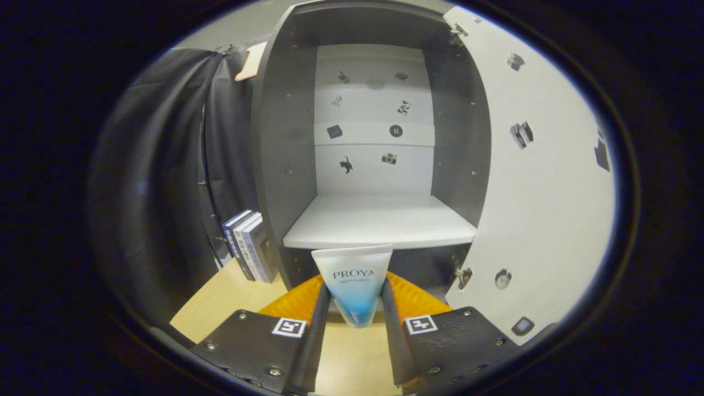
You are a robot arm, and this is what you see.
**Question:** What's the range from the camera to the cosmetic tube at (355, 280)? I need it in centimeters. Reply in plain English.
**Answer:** The camera is separated from the cosmetic tube at (355, 280) by 12cm.

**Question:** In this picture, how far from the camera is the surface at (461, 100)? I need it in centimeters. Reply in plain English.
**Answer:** The surface at (461, 100) lies at roughly 28cm from the camera.

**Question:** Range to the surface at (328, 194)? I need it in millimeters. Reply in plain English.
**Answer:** Along the camera's viewing axis, the surface at (328, 194) is 562mm out.

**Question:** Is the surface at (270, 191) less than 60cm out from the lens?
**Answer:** yep

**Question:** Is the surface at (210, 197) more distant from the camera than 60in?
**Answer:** nope

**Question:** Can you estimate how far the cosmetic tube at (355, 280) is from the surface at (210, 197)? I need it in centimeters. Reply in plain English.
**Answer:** The straight-line distance between the surface at (210, 197) and the cosmetic tube at (355, 280) is 92cm.

